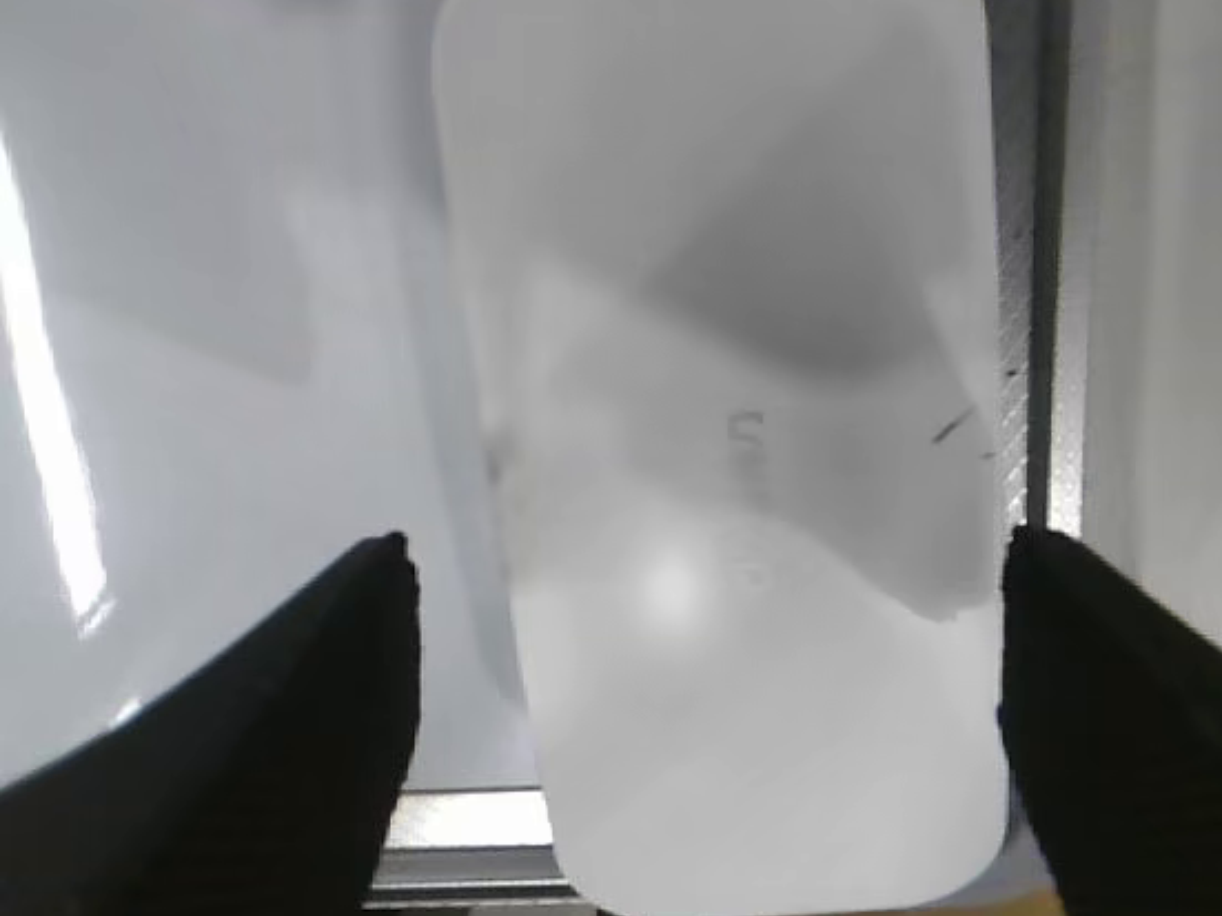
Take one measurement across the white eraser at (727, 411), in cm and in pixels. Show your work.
Actual size ≈ 6.0 cm
Endpoints: (483, 430), (999, 390)
Apparent size = √((999 - 483)² + (430 - 390)²) = 518 px
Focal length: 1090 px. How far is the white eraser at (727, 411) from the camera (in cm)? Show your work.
Depth = focal length × actual size / apparent size = 1090 × 6.0 / 518 = 12.6 cm
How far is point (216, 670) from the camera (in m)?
0.089
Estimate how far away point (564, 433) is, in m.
0.127
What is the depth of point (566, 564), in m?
0.131
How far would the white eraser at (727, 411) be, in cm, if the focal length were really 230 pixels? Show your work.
Depth = focal length × actual size / apparent size = 230 × 6.0 / 518 = 2.7 cm
